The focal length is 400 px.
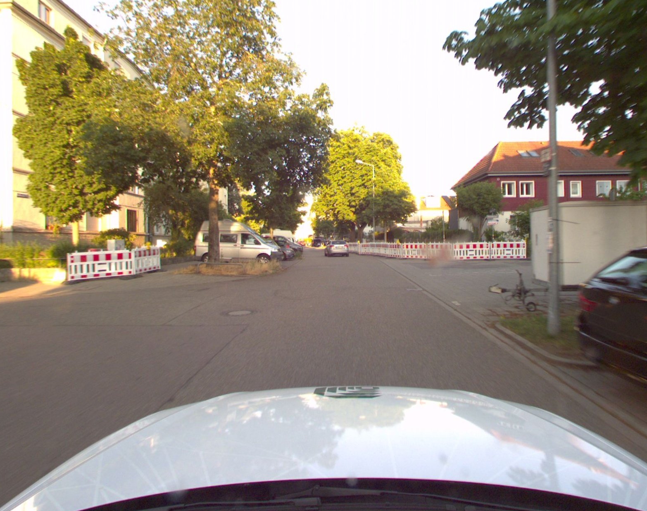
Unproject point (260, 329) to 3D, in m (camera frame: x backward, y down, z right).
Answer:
(-6.66, 1.18, -1.02)

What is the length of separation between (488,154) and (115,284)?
30753 millimetres

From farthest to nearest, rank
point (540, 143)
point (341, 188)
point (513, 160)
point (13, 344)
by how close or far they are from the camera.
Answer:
point (341, 188)
point (540, 143)
point (513, 160)
point (13, 344)

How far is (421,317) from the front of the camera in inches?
298

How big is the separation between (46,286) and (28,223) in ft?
33.9

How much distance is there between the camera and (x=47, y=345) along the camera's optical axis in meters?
6.14

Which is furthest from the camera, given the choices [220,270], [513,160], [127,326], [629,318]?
[513,160]

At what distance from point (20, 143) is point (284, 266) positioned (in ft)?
50.3

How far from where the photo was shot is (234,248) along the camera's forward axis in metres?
22.0

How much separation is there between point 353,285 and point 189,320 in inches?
243

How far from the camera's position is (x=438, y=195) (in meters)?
70.5

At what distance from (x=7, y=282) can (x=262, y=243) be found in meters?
10.7

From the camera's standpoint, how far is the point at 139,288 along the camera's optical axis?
1388 centimetres

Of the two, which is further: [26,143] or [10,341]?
[26,143]

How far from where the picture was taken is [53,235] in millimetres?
24116

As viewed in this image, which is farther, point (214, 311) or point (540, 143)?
point (540, 143)

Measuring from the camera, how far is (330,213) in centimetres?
5867

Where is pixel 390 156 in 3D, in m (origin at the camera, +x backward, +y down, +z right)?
(-47.82, -11.92, 8.24)

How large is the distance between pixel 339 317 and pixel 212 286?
7755 mm

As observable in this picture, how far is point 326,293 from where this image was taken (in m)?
10.9

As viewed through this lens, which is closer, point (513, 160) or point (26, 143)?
point (26, 143)

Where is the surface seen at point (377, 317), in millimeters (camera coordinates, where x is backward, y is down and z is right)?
(-7514, 1142, 1029)

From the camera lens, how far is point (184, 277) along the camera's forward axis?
54.9 ft
